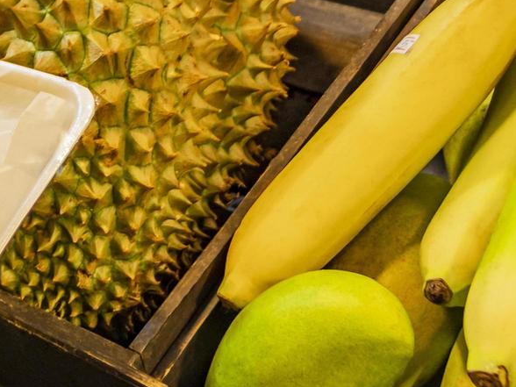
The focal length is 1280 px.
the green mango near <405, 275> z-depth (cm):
61
